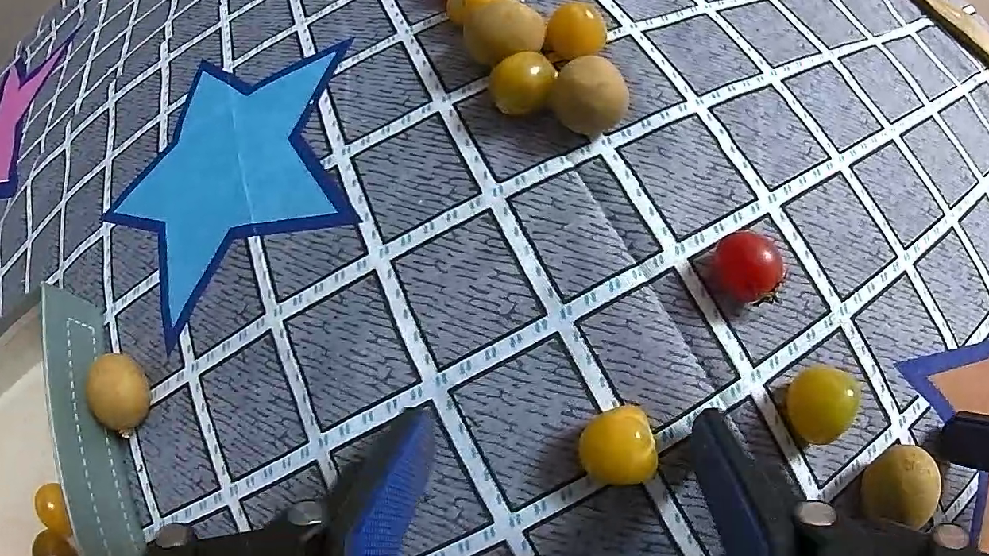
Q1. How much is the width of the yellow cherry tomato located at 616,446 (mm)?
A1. approximately 18 mm

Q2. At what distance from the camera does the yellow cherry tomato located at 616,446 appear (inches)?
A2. approximately 4.3 in

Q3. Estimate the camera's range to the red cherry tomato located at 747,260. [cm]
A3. approximately 12.7 cm

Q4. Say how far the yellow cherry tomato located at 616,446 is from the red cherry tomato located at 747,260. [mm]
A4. approximately 61 mm

